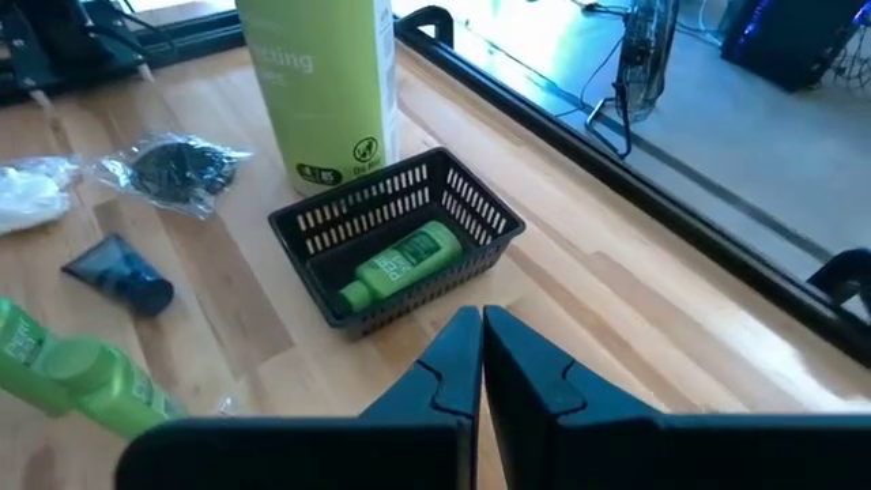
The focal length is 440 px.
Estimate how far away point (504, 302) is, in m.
0.340
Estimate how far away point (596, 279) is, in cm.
35.8
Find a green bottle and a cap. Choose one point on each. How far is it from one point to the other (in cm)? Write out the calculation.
Green bottle: at (428, 249), depth ≈ 33.2 cm
Cap: at (79, 360), depth ≈ 19.5 cm
Gap across the image ≈ 15.9 cm
Depth gap = 33.2 - 19.5 = 13.7 cm
Distance = √(gap across the image² + depth gap²) = √(15.9² + 13.7²) = 21.0 cm
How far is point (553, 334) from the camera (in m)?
0.324
